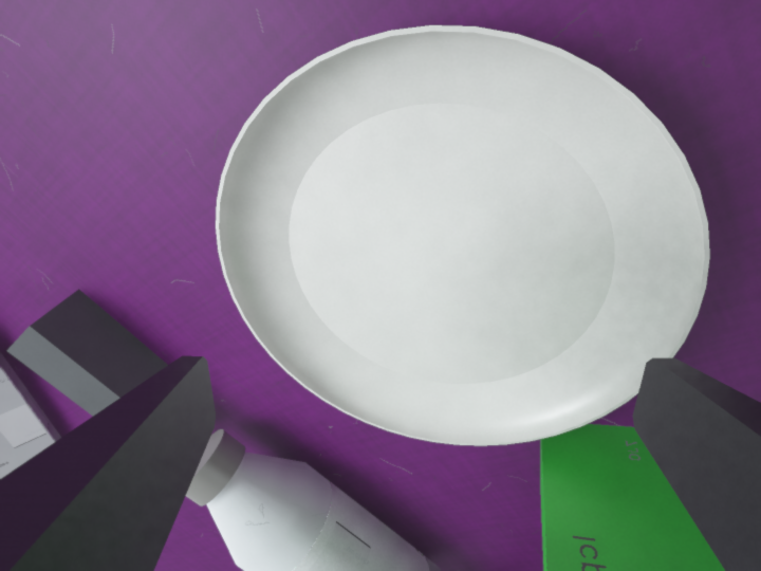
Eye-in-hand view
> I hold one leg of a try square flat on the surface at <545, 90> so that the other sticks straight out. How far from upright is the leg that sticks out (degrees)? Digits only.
27
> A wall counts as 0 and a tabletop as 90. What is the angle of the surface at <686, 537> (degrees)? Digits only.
0
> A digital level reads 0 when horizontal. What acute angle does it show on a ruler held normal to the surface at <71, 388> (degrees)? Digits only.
90
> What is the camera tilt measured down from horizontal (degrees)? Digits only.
52
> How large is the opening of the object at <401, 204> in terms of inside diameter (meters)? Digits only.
0.138
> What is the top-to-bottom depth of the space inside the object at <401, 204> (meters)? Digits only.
0.013
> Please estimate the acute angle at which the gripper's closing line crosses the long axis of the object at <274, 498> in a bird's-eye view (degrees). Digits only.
45
